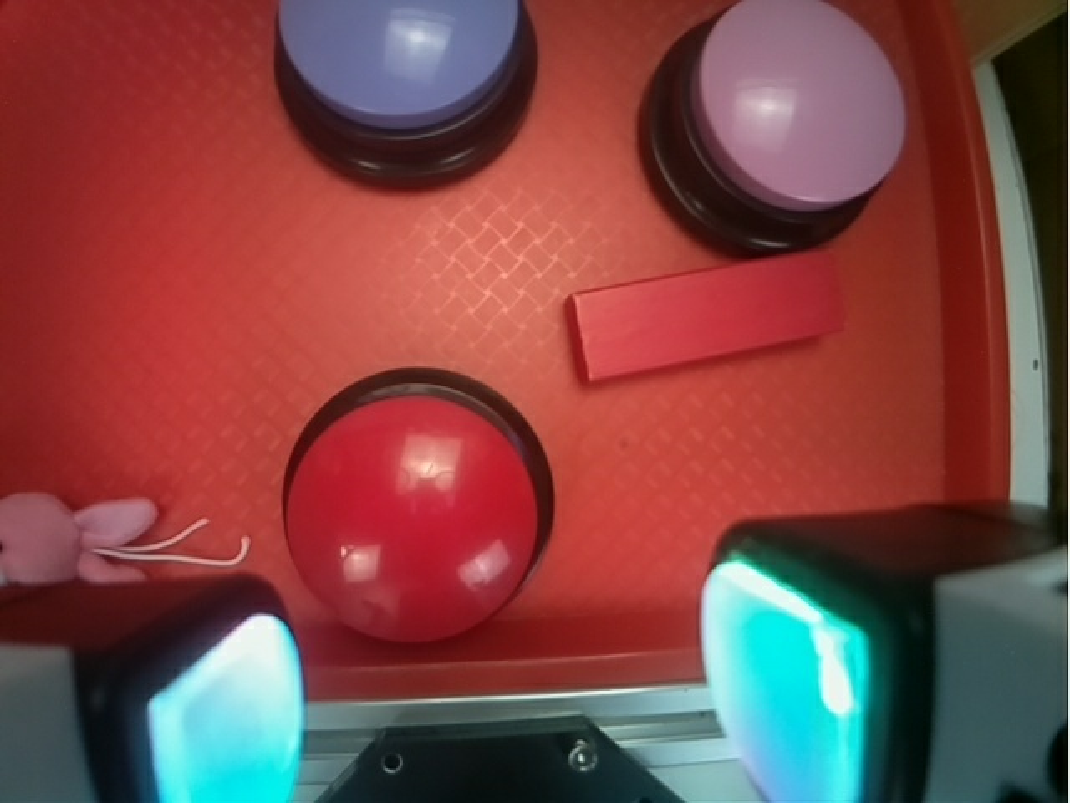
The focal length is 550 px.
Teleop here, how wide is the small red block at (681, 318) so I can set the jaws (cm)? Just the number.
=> 2.8
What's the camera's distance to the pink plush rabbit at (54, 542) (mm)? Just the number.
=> 162
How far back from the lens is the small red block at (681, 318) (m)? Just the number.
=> 0.178
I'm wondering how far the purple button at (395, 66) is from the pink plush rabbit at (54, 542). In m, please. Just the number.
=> 0.179
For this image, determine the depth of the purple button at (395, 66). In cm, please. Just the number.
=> 15.5
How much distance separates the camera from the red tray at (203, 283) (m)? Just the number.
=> 0.185
